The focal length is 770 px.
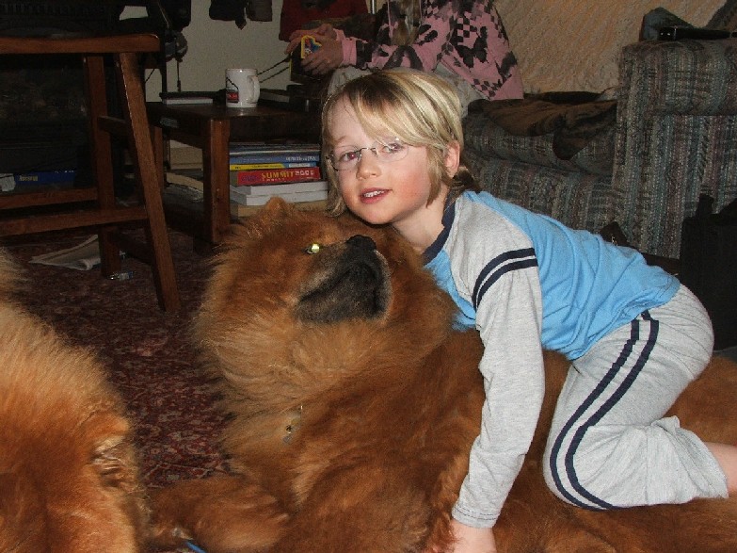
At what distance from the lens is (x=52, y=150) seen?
4.77m

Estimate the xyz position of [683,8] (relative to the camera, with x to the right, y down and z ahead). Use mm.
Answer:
(1421, -1209, 3488)

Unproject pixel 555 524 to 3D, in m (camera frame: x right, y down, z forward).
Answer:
(0.33, 0.44, 1.38)

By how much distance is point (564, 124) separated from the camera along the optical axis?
297cm

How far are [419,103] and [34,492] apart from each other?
3.34 feet

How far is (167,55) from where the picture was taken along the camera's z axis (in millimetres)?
5242

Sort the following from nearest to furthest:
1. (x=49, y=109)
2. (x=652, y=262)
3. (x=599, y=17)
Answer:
(x=652, y=262), (x=599, y=17), (x=49, y=109)

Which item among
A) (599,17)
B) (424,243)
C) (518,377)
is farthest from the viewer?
(599,17)

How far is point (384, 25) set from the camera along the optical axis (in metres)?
3.71

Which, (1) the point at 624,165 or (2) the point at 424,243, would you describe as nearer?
(2) the point at 424,243

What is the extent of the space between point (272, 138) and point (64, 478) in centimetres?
284

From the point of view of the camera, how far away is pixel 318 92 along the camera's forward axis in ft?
12.8

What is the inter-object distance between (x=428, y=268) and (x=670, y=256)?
161 centimetres

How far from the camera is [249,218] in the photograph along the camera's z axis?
66.5 inches

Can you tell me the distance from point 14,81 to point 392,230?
13.0 ft

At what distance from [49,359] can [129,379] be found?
54.4 inches

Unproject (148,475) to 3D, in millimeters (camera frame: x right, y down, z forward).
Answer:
(-498, 449, 1748)

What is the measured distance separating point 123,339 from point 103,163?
0.84 m

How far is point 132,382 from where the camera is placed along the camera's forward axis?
7.41ft

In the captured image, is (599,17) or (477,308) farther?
(599,17)

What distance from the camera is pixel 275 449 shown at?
1442mm

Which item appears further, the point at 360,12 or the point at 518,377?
the point at 360,12

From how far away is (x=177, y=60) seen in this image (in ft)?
19.0
